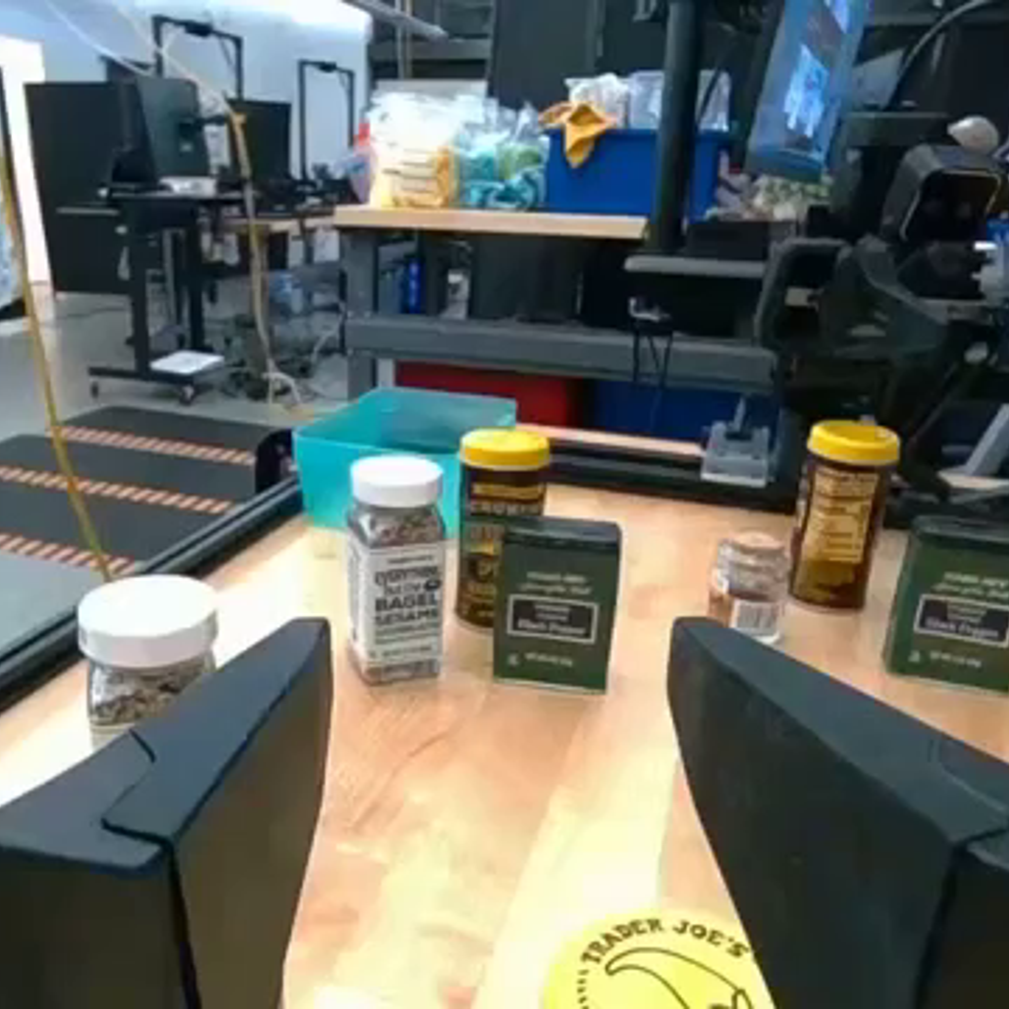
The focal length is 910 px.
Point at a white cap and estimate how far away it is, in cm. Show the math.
Location: (144, 615)
Edges: (79, 622), (214, 622)
Size in pixels = 214 − 79 = 135 px
Actual size ≈ 4.2 cm
Distance from the camera = focal length × actual size / size in pixels = 910 × 4.2 / 135 = 28.3 cm
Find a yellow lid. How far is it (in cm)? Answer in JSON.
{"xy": [856, 444], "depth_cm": 53.0}
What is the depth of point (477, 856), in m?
0.360
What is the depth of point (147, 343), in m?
4.288
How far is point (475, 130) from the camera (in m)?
2.210
